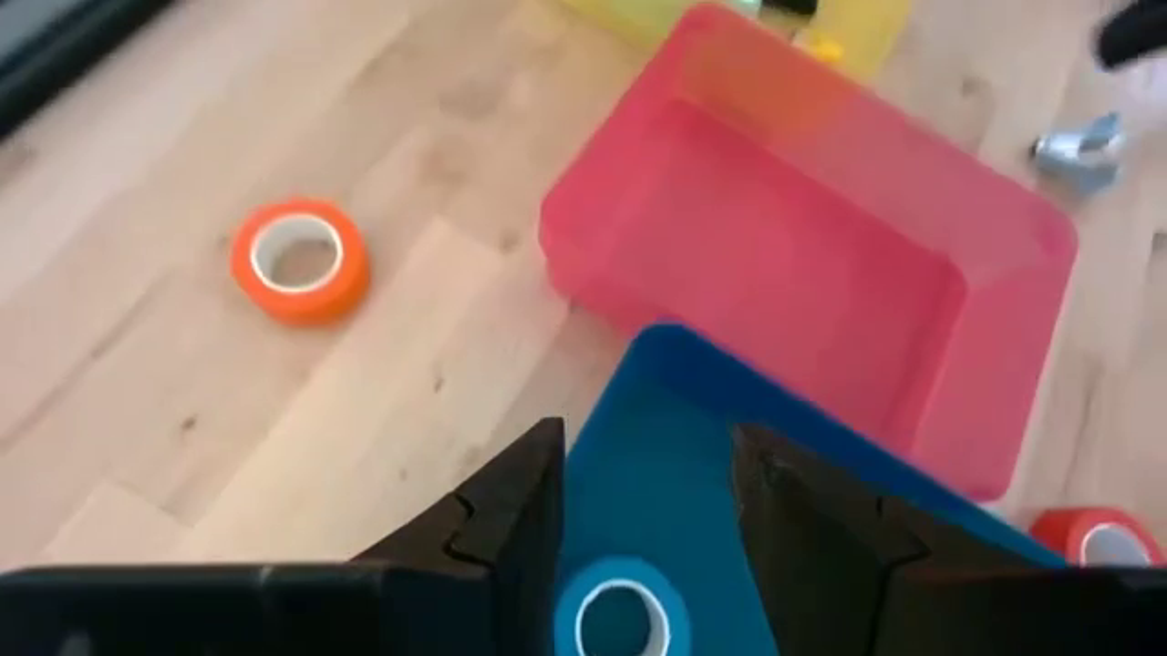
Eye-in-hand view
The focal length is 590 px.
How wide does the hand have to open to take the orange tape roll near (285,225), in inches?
2.4 inches
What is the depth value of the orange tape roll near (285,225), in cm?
30.0 centimetres
